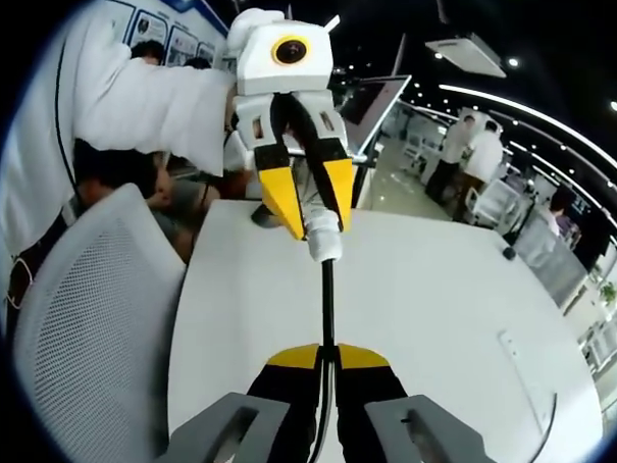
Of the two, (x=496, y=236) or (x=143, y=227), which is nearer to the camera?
(x=143, y=227)

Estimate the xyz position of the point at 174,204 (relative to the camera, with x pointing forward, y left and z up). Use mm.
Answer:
(870, 624, 131)

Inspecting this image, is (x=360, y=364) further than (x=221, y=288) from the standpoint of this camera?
No

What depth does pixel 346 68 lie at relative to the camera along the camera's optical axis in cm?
395.9

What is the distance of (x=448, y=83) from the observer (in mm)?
3200

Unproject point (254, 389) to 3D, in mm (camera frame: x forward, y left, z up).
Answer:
(60, 20, -55)

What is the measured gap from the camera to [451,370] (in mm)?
229

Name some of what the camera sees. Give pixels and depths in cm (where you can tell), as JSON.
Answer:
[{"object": "cable", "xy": [328, 303]}, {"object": "gland", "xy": [324, 242], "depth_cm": 12.1}]

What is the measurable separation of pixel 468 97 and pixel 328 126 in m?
5.728

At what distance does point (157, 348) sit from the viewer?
20.2 centimetres

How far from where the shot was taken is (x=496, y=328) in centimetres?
30.0

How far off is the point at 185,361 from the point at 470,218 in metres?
3.047

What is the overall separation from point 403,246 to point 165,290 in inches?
19.43

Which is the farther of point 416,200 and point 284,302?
point 416,200

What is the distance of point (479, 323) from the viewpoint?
31.2 centimetres

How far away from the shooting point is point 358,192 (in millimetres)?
705

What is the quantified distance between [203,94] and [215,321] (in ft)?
0.921

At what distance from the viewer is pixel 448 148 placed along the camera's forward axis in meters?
2.719
